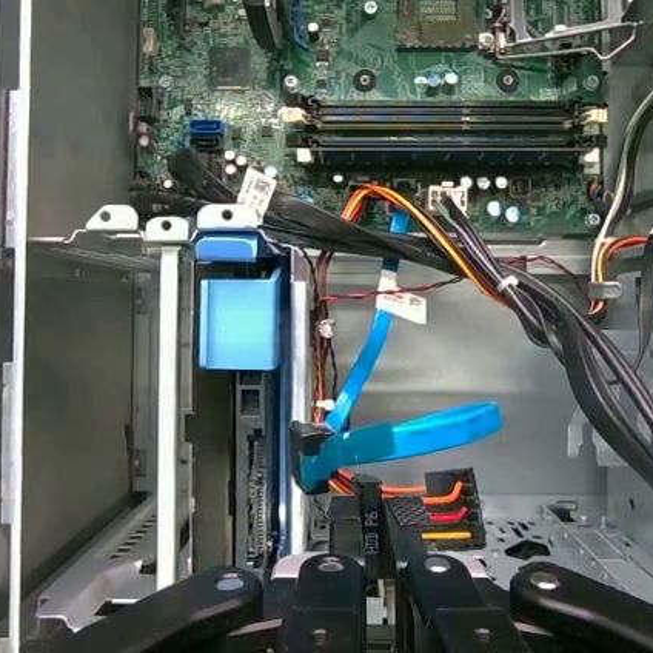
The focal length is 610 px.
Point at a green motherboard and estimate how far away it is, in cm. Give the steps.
Pixel: (384, 5)
Opposite edges: (139, 75), (602, 75)
Size in the image = 602 - 139 = 463 px
Real size ~ 24.3 cm
Depth = focal length * real size / size in the image = 610 * 24.3 / 463 = 32.0 cm
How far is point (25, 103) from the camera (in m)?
0.171
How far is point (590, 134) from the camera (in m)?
0.300
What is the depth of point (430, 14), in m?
0.319
